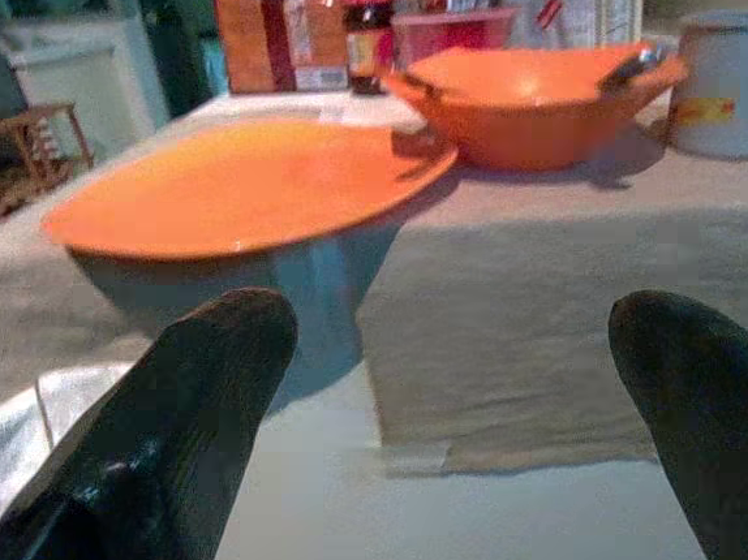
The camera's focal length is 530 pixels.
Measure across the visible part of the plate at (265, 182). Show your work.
Physical size ≈ 22.1 cm
Endpoints: (44, 229), (447, 144)
Size in the image = sqrt((447 - 44)^2 + (229 - 144)^2) = 412 px
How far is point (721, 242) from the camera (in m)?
0.275
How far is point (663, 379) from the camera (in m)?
0.085
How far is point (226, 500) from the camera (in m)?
0.074
